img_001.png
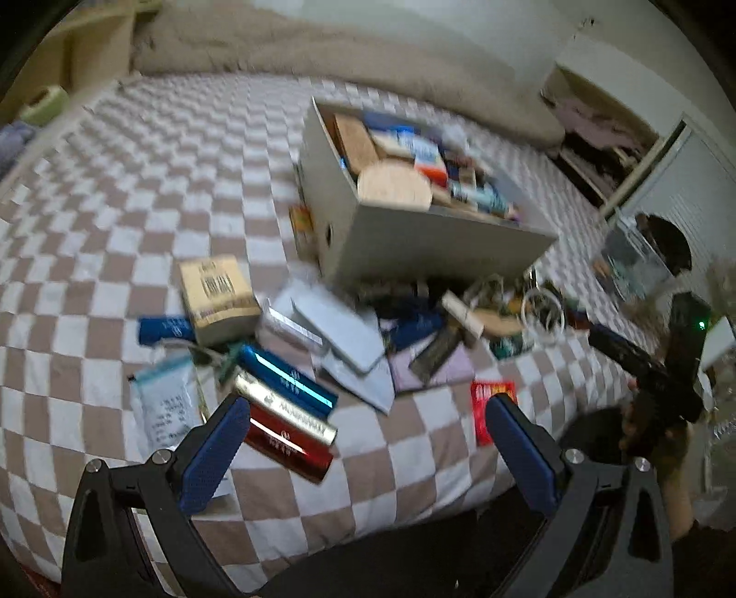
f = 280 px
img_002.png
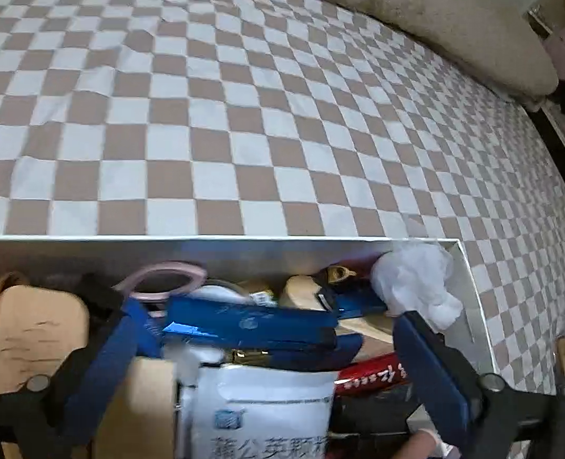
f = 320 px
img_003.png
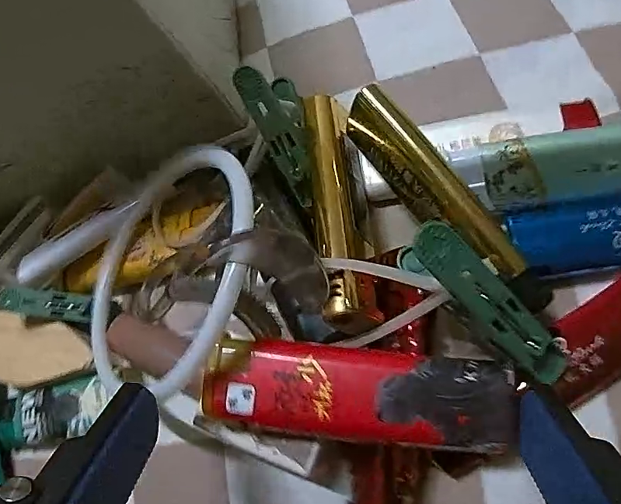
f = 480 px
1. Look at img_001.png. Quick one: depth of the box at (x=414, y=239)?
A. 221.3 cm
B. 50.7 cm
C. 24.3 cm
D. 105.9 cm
C. 24.3 cm
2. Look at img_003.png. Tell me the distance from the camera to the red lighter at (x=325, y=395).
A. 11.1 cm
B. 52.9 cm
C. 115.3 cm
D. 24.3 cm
A. 11.1 cm
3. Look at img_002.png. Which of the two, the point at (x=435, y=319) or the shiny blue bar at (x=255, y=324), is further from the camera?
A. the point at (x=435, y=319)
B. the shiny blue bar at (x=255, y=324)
A. the point at (x=435, y=319)
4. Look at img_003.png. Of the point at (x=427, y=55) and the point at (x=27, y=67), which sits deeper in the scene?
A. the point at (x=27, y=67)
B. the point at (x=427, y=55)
B. the point at (x=427, y=55)
